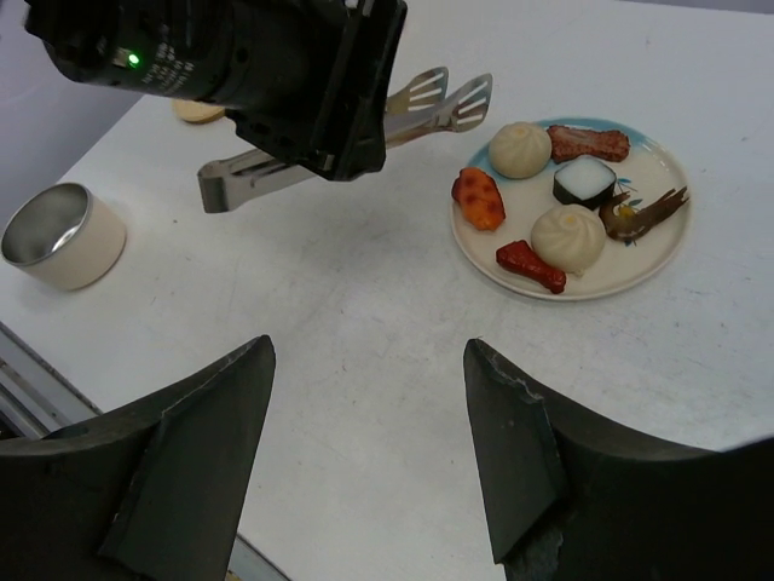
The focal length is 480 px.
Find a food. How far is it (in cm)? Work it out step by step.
Location: (474, 190)
Opposite edges: (461, 210), (498, 188)
Size in the image = √((498 - 461)² + (210 - 188)²) = 43 px
Physical size ≈ 4.0 cm
Distance = focal length · physical size / size in the image = 480 · 4.0 / 43 = 44.7 cm
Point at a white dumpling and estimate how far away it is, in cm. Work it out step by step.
Location: (520, 148)
Opposite edges: (489, 150), (550, 150)
Size in the image = 550 - 489 = 61 px
Physical size ≈ 5.8 cm
Distance = focal length · physical size / size in the image = 480 · 5.8 / 61 = 45.6 cm
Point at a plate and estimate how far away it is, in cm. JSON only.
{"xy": [648, 172], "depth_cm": 43.6}
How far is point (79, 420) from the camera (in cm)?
47.4
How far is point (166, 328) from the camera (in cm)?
49.6
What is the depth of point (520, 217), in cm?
44.3
